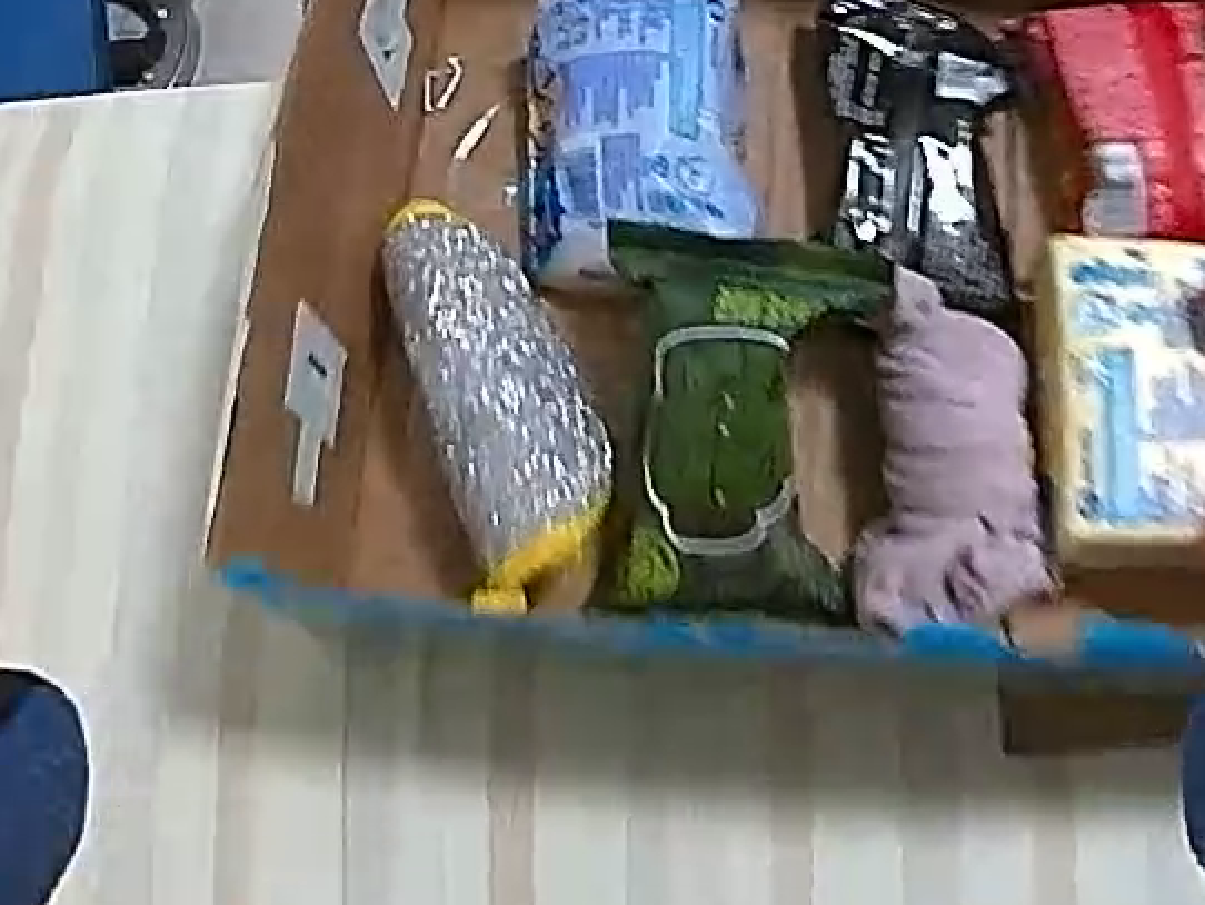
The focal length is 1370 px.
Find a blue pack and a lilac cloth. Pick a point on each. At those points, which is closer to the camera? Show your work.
Blue pack: pixel (643, 132), depth ≈ 41.4 cm
Lilac cloth: pixel (954, 454), depth ≈ 36.8 cm
Compare the depths: 36.8 < 41.4
Closer: lilac cloth
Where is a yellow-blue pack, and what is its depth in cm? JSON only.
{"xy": [1143, 421], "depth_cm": 35.8}
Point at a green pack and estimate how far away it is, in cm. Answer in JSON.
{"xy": [732, 432], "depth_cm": 36.4}
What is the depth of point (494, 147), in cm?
46.0
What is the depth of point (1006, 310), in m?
0.41
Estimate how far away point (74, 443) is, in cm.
42.8
